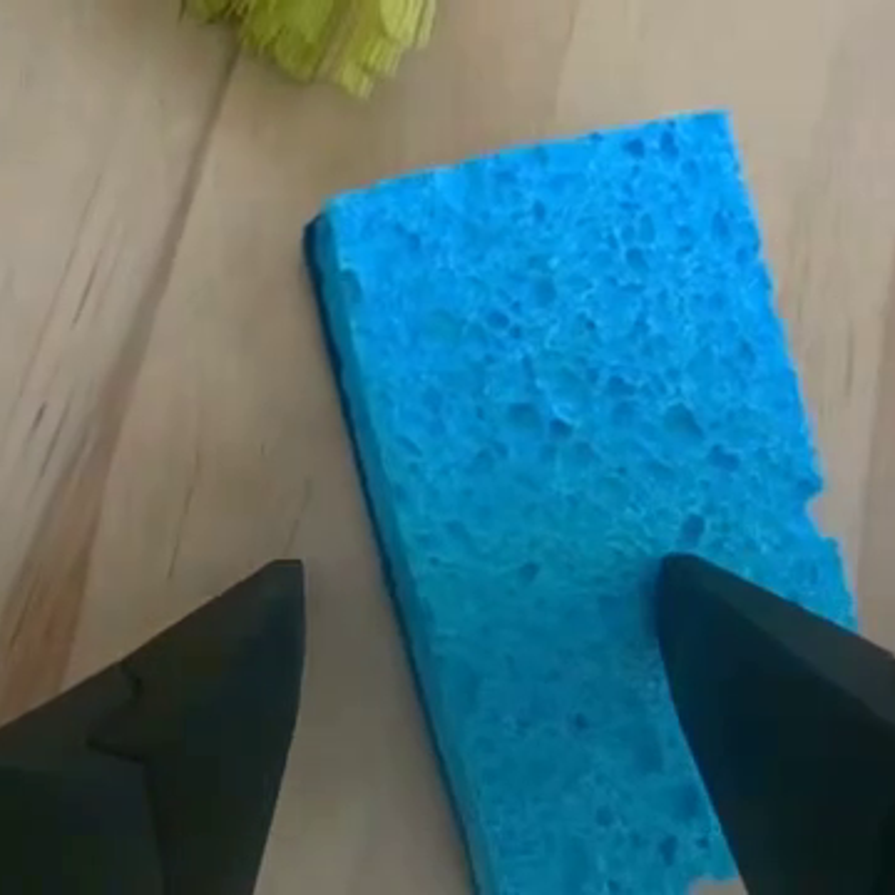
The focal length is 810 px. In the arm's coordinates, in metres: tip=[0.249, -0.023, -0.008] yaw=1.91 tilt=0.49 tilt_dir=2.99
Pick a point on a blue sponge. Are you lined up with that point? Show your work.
Blue sponge: at (565, 376)
Spot straight below the gripper: (490, 589)
Error right in the image ≈ 0.006 m
Error up in the image ≈ 0.027 m
Image right, in the arm's axes = (cos(yaw), sin(yaw)) = (cos(1.91), sin(1.91)) = (-0.333, 0.943)
Image up, in the arm's axes = (-sin(yaw), cos(yaw)) = (-0.943, -0.333)
Move = error right × image right + error up × image up = 0.006 × (-0.333, 0.943) + 0.027 × (-0.943, -0.333) = (-0.027, -0.003) m
Target = tip + move = (0.249, -0.023) + (-0.027, -0.003) = (0.222, -0.026) m
Length of the move = √((-0.027)² + (-0.003)²) = 0.027 m
Lined up (within 0.02 m)? 0.027 ≥ 0.02, so no
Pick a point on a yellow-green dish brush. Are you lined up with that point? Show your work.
Yellow-green dish brush: at (334, 41)
Spot straight below the gripper: (490, 589)
Error right in the image ≈ -0.024 m
Error up in the image ≈ 0.069 m
Image right, in the arm's axes = (cos(yaw), sin(yaw)) = (cos(1.91), sin(1.91)) = (-0.333, 0.943)
Image up, in the arm's axes = (-sin(yaw), cos(yaw)) = (-0.943, -0.333)
Move = error right × image right + error up × image up = -0.024 × (-0.333, 0.943) + 0.069 × (-0.943, -0.333) = (-0.057, -0.046) m
Target = tip + move = (0.249, -0.023) + (-0.057, -0.046) = (0.192, -0.069) m
Length of the move = √((-0.057)² + (-0.046)²) = 0.073 m
Lined up (within 0.02 m)? 0.073 ≥ 0.02, so no
